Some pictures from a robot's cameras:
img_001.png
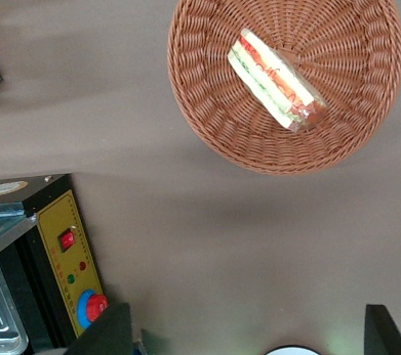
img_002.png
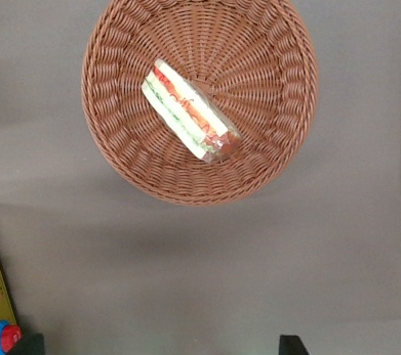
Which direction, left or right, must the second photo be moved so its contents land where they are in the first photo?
right
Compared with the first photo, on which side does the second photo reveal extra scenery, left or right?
right
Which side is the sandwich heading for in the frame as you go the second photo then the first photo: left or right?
right
